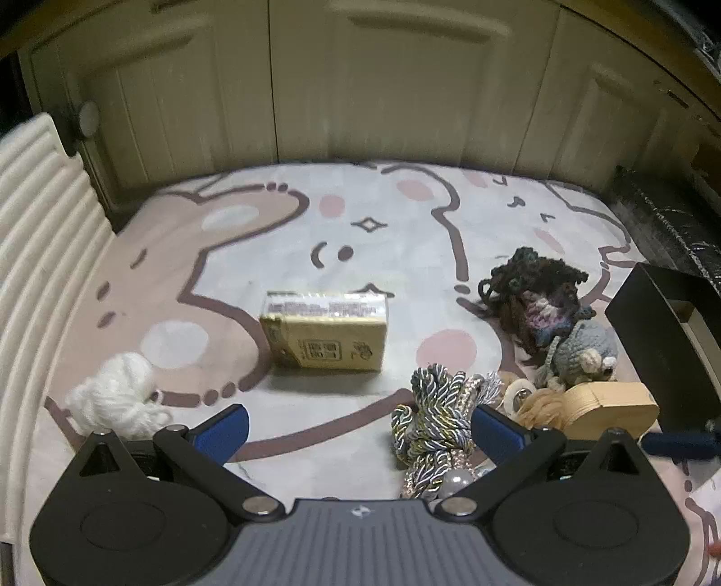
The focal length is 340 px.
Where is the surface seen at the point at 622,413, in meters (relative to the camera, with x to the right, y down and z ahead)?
(0.172, 0.055, 0.166)

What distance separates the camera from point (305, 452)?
19.0 cm

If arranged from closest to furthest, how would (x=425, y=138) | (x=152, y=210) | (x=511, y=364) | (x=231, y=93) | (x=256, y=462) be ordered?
(x=256, y=462), (x=511, y=364), (x=231, y=93), (x=152, y=210), (x=425, y=138)

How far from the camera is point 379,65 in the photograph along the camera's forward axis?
30.7 centimetres

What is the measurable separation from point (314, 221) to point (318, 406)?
203 mm

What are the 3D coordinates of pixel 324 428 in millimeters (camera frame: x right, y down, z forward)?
(-22, 61, 201)

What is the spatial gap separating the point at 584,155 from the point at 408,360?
480 millimetres

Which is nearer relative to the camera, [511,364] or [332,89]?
[511,364]

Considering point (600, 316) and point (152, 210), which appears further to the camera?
point (152, 210)

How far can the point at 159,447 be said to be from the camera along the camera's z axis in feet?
0.26

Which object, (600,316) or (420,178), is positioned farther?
(420,178)

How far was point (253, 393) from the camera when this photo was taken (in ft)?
0.70

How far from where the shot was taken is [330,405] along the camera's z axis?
0.690 ft

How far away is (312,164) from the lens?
0.40 metres

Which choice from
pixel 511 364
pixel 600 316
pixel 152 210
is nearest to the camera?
pixel 511 364

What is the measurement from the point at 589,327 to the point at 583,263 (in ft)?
0.61

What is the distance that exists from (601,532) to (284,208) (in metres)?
0.37

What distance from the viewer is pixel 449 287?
0.28m

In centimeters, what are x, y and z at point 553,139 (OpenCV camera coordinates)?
(29.2, -28.7, 38.5)

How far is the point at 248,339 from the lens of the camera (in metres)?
0.24

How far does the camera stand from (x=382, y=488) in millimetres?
177

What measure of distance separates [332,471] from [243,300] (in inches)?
6.16

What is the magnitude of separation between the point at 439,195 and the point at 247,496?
387mm
